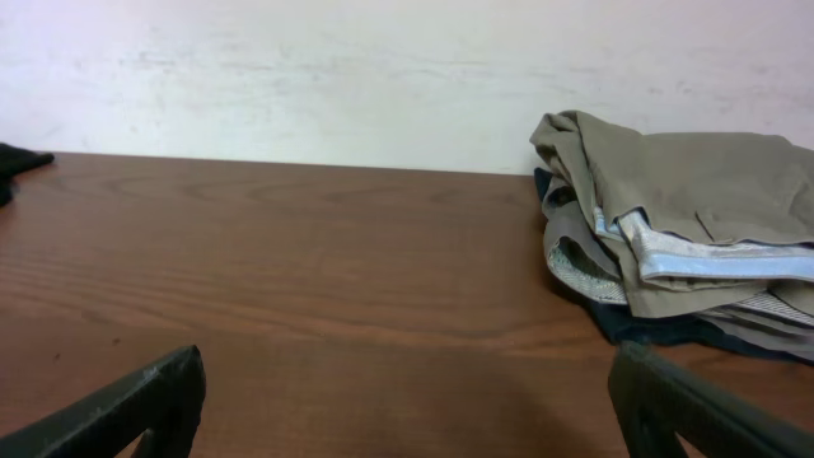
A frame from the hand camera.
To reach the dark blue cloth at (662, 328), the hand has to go right.
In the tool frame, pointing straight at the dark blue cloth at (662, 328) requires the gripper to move down.
